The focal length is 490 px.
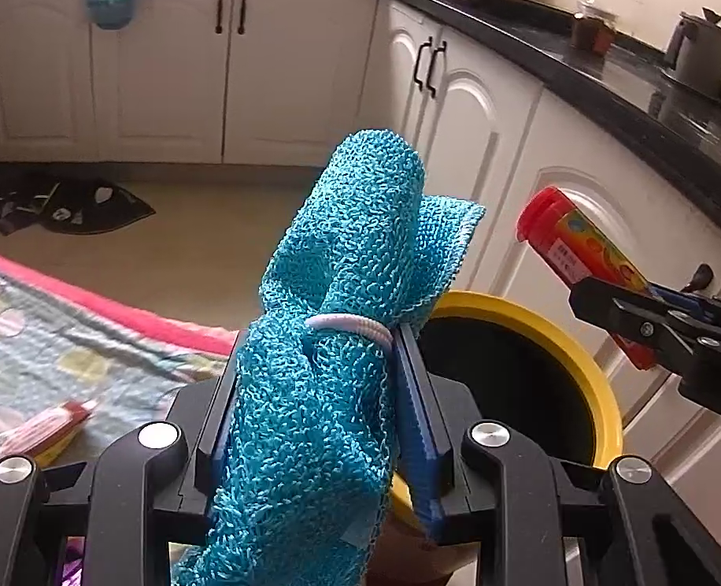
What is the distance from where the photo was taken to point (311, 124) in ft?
4.722

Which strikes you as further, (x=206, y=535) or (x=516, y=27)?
(x=516, y=27)

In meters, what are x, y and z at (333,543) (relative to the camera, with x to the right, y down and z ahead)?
(-0.005, 0.053, 0.092)

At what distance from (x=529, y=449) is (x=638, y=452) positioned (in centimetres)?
50.8

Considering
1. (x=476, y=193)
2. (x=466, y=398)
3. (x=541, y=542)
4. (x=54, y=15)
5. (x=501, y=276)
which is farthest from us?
(x=54, y=15)

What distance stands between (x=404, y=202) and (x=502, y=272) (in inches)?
25.60

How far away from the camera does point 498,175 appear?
2.459 feet

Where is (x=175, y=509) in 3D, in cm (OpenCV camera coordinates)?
(-2.7, 3.4, 6.6)

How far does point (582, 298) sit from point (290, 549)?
0.154m

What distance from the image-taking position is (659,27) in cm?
90.5

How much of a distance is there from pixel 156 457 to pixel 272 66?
4.597 feet

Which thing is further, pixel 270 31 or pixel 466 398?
pixel 270 31

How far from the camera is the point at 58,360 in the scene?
288mm

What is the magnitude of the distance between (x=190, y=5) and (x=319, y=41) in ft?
1.270

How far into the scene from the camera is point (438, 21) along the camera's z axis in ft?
2.938

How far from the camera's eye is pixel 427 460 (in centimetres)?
8.0

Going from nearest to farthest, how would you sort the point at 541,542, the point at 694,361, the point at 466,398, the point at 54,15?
1. the point at 541,542
2. the point at 466,398
3. the point at 694,361
4. the point at 54,15

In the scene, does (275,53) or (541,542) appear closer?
(541,542)

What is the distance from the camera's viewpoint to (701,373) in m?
0.124

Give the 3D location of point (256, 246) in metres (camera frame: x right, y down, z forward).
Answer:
(-0.291, -0.128, 1.342)

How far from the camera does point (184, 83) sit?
49.20 inches

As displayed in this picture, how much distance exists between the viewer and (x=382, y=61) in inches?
48.37

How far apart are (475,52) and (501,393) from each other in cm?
59.6
